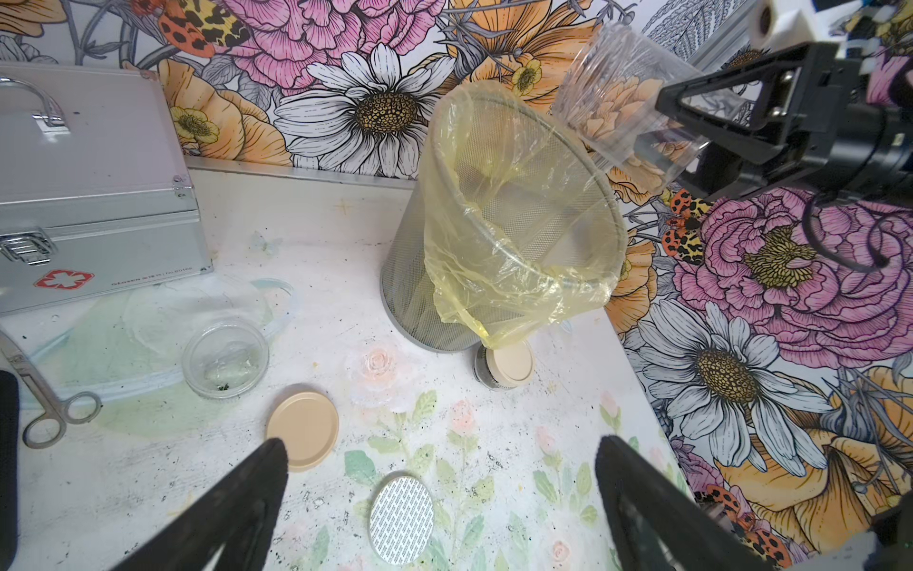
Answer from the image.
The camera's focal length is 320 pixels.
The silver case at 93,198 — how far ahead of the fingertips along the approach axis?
~21.0 cm
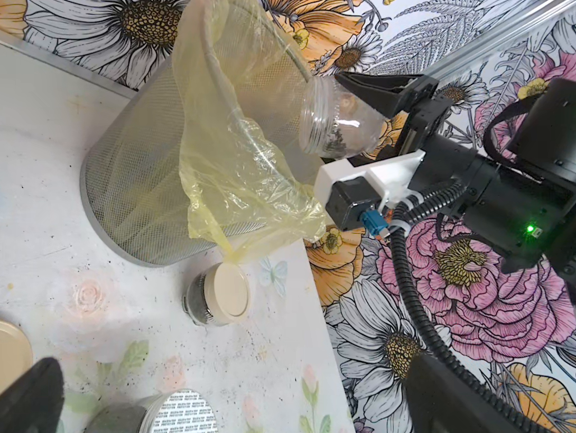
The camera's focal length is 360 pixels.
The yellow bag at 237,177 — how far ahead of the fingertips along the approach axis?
~22.4 cm
